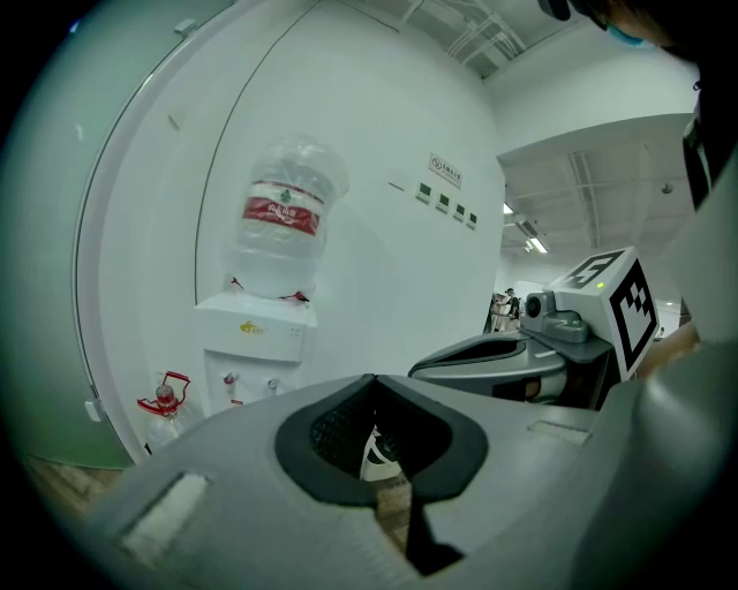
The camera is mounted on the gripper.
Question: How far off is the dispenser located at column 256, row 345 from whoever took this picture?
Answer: 342 mm

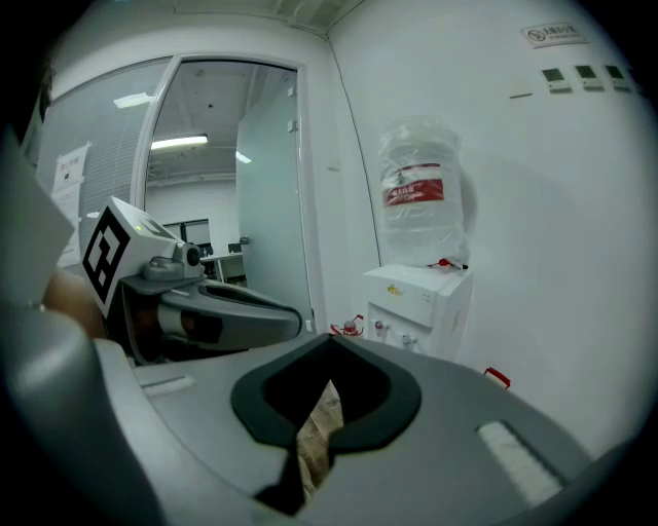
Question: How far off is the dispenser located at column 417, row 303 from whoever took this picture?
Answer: 353 mm

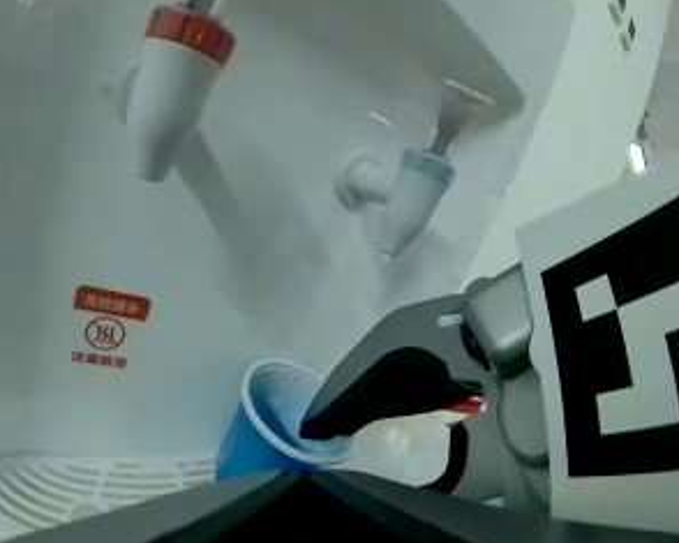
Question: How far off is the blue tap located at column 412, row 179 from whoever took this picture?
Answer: 146 mm

